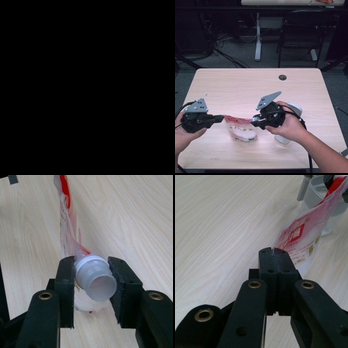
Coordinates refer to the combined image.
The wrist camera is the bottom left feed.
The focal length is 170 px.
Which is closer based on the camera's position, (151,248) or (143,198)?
(151,248)

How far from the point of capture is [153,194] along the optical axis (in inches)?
15.05

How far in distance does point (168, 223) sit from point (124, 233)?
94mm

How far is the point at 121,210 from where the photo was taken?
36.2 cm

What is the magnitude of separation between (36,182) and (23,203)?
0.07 meters

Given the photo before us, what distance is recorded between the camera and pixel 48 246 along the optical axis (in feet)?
1.05

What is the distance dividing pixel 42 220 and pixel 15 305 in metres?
0.18

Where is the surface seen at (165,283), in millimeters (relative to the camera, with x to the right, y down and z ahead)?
(135, 37, 290)

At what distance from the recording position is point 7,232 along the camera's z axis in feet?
1.10

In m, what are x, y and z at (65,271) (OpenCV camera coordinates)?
(-0.011, 0.005, 0.086)

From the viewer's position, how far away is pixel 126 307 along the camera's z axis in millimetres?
78

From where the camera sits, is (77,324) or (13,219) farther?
(13,219)

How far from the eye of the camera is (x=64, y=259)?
0.340 feet

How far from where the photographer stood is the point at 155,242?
12.83 inches

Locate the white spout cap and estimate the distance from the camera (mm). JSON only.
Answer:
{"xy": [97, 279], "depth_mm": 82}

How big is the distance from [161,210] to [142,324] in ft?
1.14

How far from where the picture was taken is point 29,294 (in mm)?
279

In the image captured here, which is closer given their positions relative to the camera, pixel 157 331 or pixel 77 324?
pixel 157 331
